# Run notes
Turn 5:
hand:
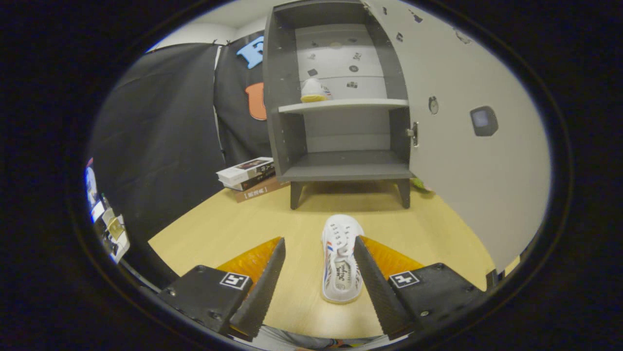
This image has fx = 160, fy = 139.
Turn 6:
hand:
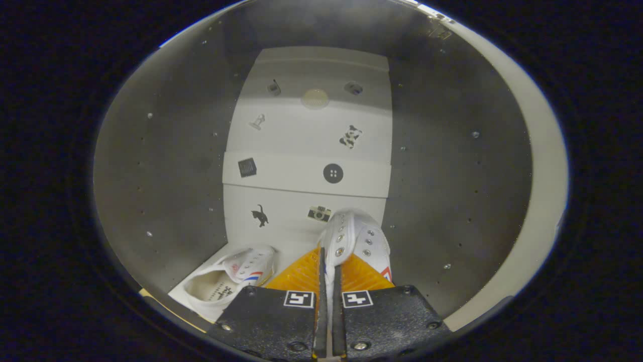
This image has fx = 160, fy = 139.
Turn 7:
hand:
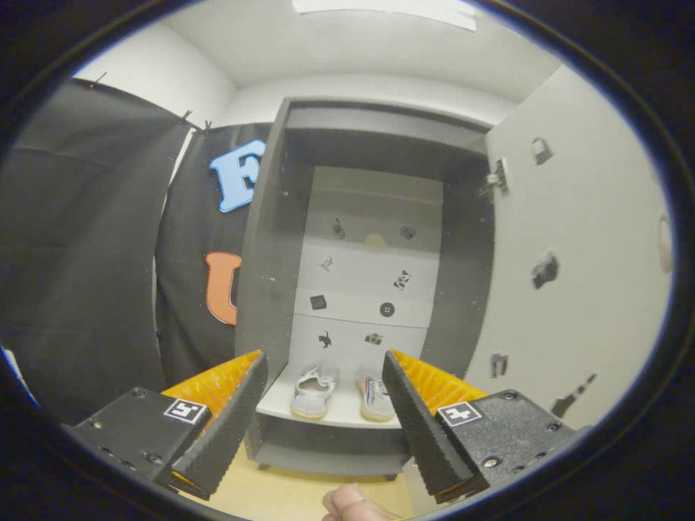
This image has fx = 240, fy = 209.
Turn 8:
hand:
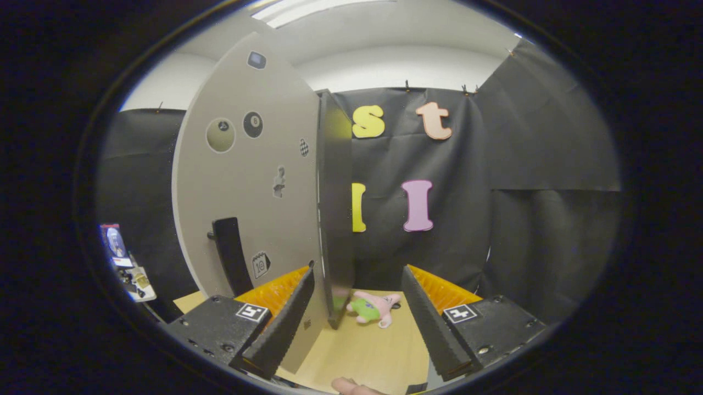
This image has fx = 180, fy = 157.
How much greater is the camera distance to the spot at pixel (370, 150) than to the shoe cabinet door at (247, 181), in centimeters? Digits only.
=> 73.4
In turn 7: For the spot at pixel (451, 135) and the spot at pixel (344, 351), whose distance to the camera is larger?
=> spot at pixel (344, 351)
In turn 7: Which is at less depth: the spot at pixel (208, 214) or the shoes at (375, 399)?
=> shoes at (375, 399)
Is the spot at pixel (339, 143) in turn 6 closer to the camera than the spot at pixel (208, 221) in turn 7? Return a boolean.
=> true
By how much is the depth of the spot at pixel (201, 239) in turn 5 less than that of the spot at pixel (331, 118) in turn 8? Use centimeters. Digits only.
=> 16.3
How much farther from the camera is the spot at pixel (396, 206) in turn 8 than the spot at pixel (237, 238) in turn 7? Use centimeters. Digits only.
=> 15.1
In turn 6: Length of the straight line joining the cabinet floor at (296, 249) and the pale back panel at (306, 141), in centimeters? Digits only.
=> 25.7
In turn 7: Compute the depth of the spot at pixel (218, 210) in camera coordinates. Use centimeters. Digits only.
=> 80.0
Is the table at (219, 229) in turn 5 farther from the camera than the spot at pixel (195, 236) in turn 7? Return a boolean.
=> false
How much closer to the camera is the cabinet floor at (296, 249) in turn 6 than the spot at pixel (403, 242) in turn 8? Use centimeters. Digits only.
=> 61.9
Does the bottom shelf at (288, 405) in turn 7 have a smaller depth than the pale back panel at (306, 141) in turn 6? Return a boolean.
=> false
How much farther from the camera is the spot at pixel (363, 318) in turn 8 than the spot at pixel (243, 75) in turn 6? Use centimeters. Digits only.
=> 29.9
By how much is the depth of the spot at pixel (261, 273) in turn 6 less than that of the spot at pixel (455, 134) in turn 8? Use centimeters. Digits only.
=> 61.1
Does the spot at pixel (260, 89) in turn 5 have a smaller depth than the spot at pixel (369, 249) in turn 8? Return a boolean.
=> true
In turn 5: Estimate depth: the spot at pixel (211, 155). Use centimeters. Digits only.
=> 86.0
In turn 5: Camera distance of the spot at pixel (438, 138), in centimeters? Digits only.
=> 20.2
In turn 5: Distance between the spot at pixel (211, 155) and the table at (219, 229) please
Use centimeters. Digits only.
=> 72.6
